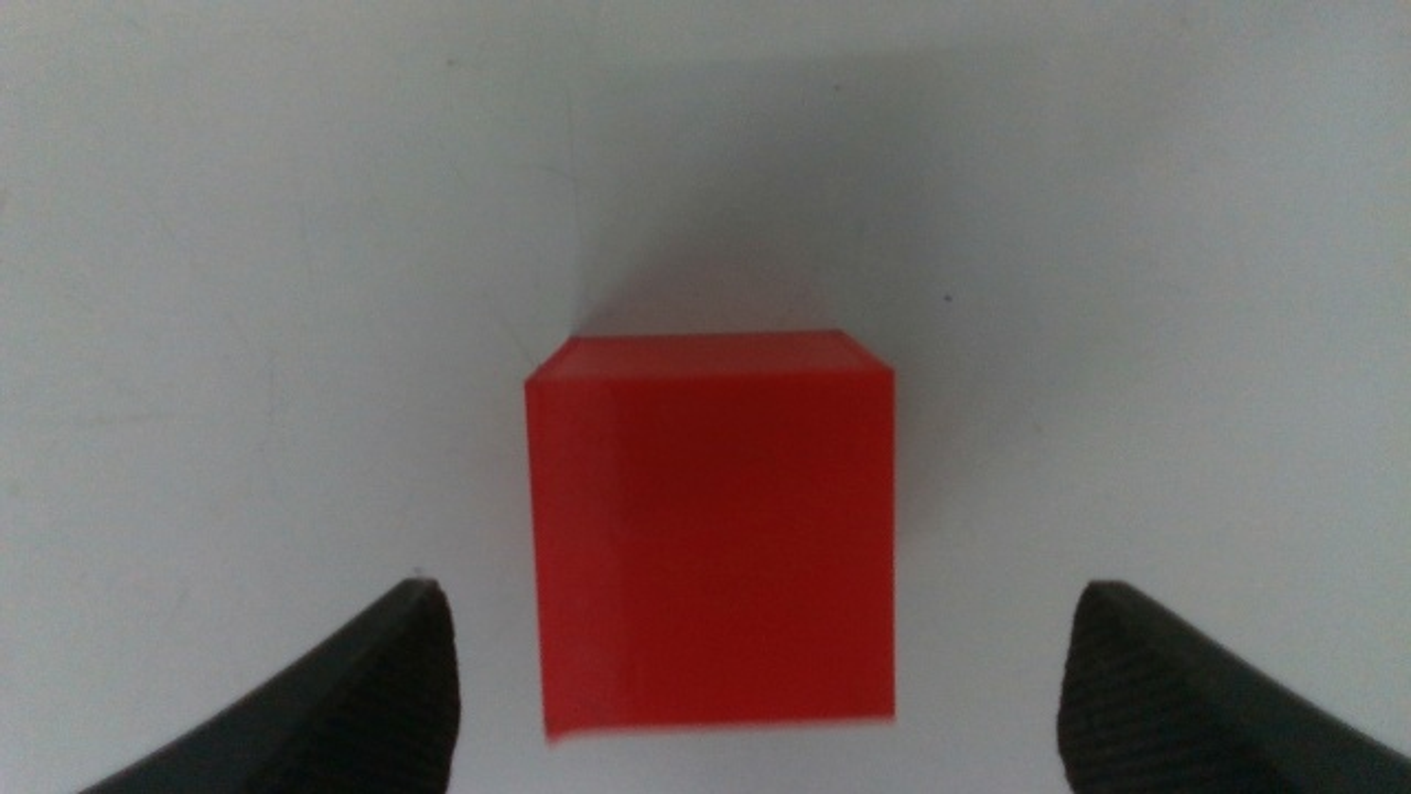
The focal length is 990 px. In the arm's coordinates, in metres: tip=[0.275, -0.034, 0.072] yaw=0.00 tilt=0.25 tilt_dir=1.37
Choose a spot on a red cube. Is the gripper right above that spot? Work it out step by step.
Red cube: at (715, 530)
Going straight down, the gripper lands at: (742, 631)
Offset right in the picture ≈ -0.003 m
Offset up in the picture ≈ 0.014 m
Picture right, in the arm's axes = (cos(yaw), sin(yaw)) = (cos(0.00), sin(0.00)) = (1.000, 0.000)
Picture up, in the arm's axes = (-sin(yaw), cos(yaw)) = (0.000, 1.000)
Move = offset right × picture right + offset up × picture up = -0.003 × (1.000, 0.000) + 0.014 × (0.000, 1.000) = (-0.003, 0.014) m
Goal = tip + move = (0.275, -0.034) + (-0.003, 0.014) = (0.272, -0.020) m
Length of the move = √((-0.003)² + 0.014²) = 0.014 m
Lined up (within 0.02 m)? 0.014 < 0.02, so yes
